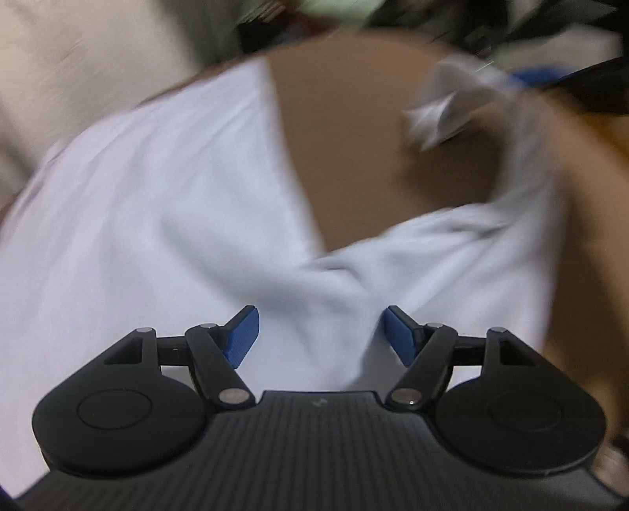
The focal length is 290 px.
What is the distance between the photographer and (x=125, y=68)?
45.8 cm

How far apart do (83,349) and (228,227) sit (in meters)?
0.15

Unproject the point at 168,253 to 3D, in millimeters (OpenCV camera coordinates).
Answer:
(-113, -5, 201)

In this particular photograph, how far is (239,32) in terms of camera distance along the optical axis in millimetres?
699

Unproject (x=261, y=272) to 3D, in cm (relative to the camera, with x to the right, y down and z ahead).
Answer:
(-3.6, 0.8, 18.2)

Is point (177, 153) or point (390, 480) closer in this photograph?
point (390, 480)

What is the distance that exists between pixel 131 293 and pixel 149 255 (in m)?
0.03

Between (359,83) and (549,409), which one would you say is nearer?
(549,409)

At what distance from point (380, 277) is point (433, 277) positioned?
35 mm

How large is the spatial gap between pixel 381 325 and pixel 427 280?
0.135 ft

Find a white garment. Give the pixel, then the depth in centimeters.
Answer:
(157, 220), 21.9 centimeters

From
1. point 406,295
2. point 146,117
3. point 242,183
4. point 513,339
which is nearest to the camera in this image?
point 513,339

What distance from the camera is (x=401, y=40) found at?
0.44 meters

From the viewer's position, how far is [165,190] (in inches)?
9.37

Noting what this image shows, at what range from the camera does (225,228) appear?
210 mm

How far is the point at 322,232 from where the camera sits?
0.670ft

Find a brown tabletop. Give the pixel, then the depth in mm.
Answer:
(354, 138), 261 mm

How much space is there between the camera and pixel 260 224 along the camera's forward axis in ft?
0.69

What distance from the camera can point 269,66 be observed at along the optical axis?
1.252 feet
